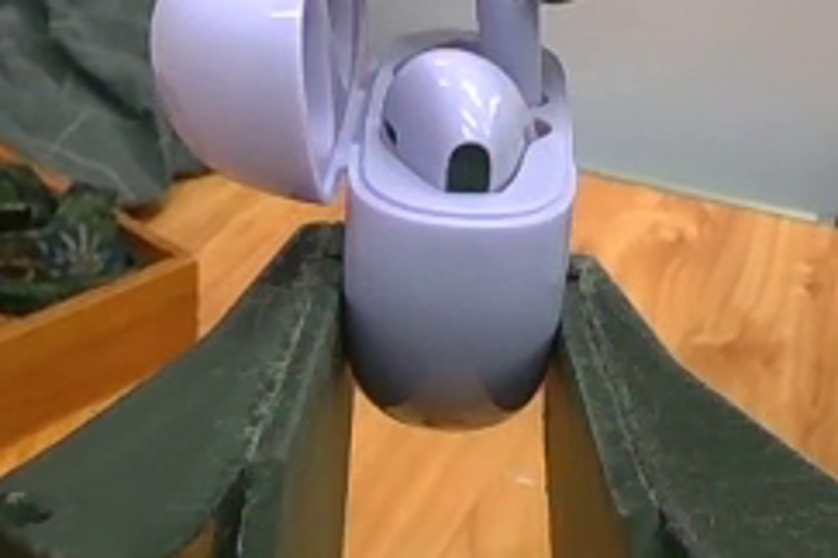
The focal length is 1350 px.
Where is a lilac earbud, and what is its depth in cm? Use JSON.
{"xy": [453, 115], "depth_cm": 11.4}
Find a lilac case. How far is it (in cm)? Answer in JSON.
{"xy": [270, 87], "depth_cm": 11.3}
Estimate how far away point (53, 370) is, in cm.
52.7
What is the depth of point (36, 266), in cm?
54.3
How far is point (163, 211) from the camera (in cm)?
71.1
